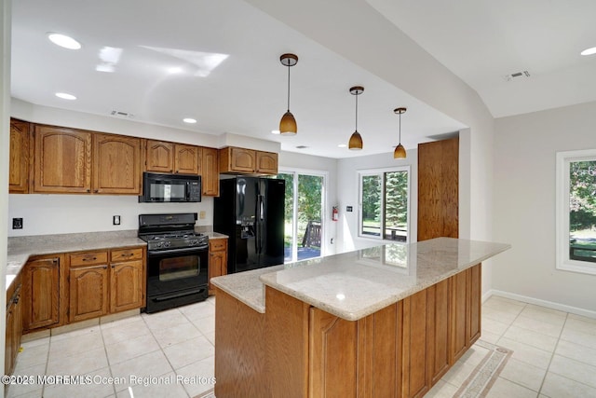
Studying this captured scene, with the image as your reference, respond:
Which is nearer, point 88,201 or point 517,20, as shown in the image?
point 517,20

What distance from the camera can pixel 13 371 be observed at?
221 centimetres

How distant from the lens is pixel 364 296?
3.68 ft

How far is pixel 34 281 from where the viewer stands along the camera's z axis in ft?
8.75

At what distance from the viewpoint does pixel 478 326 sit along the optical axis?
271cm

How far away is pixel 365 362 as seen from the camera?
1.43 m

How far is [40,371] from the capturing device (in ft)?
7.40

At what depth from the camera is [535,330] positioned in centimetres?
309

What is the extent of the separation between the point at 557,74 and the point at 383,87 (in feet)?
8.09

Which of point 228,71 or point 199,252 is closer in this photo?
point 228,71

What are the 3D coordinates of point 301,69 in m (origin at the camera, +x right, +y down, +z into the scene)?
(0.02, -0.97, 2.02)

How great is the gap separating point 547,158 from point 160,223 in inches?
214

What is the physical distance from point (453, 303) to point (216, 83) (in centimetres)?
270

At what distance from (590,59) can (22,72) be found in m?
5.26

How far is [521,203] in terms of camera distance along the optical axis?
3.89 meters

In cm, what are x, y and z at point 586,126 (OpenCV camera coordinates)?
(363, -91, 341)

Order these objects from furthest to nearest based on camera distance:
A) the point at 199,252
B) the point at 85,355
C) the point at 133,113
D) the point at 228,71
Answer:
the point at 199,252, the point at 133,113, the point at 85,355, the point at 228,71

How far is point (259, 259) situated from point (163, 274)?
4.46 feet

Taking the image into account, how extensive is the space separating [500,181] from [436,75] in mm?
2310

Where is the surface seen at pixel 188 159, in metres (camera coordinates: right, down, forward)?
(-1.58, -0.56, 3.91)

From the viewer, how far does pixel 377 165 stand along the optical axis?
18.6ft

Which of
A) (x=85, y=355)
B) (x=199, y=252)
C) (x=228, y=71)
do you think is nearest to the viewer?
(x=228, y=71)
